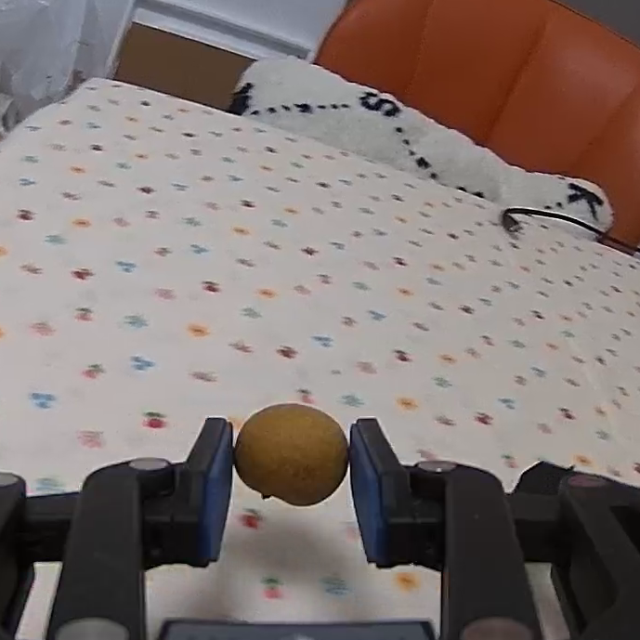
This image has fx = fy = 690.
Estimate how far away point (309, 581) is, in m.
0.189
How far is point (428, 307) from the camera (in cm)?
34.5
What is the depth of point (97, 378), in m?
0.226
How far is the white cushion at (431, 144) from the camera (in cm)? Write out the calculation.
Actual size ~ 46.9 cm
Edge pixels: (241, 77), (611, 208)
Size in pixels = sqrt((611 - 241)**2 + (208 - 77)**2) = 393 px
Distance = focal length * actual size / size in pixels = 690 * 46.9 / 393 = 82.3 cm
